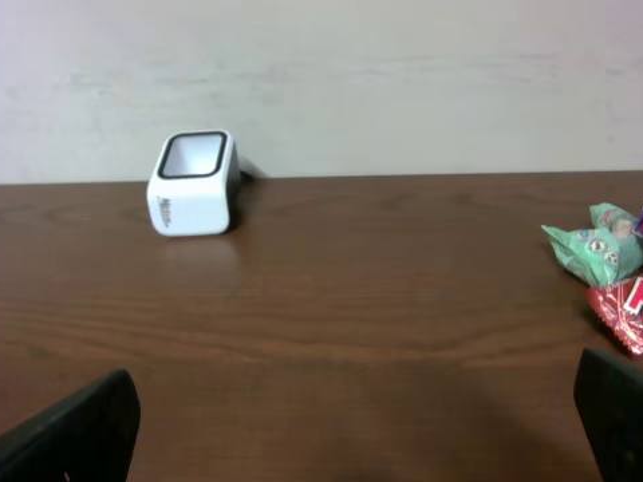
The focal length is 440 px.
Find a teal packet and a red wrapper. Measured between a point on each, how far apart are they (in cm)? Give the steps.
Teal packet: pixel (603, 253), depth ≈ 36.5 cm
Red wrapper: pixel (630, 301), depth ≈ 30.9 cm
Difference across the image ≈ 3.6 cm
Depth difference = 36.5 − 30.9 = 5.6 cm
Distance = √(difference across the image² + depth difference²) = √(3.6² + 5.6²) = 6.7 cm
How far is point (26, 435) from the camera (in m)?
0.07
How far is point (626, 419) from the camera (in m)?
0.08
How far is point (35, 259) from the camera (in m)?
0.48
